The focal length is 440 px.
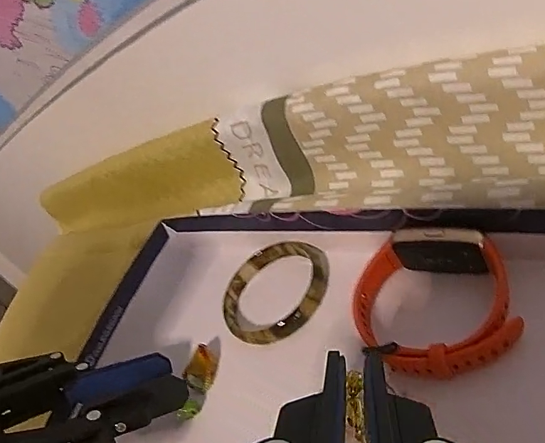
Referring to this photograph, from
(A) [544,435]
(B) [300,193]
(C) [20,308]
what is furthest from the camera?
(C) [20,308]

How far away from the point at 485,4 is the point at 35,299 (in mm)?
518

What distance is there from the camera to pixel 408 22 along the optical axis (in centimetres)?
22.7

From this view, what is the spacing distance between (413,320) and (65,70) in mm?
404

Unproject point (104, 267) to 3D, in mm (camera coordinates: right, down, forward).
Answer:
(-161, 40, 396)

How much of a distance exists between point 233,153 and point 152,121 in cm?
10.8

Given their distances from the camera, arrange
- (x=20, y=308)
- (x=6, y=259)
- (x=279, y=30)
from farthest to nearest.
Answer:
1. (x=6, y=259)
2. (x=20, y=308)
3. (x=279, y=30)

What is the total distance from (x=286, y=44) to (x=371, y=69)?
60mm

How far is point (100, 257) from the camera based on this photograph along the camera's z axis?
0.414 metres

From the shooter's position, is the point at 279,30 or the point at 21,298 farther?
the point at 21,298

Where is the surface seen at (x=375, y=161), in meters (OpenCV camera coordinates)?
(0.067, -0.041, 0.283)

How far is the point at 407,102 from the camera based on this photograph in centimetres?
24.3

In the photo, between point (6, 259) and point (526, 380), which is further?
point (6, 259)

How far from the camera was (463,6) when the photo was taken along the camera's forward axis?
0.203 meters

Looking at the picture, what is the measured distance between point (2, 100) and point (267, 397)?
1.771 feet

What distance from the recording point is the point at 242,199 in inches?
14.42

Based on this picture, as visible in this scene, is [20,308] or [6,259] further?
[6,259]

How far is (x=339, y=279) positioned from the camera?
21.2 cm

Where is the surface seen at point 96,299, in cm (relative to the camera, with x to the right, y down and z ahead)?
(-15.9, 6.5, 36.4)

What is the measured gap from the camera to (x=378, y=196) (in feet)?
0.900

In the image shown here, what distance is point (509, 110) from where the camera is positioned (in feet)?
0.691

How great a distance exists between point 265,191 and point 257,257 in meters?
0.107

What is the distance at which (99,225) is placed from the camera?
48.8 centimetres
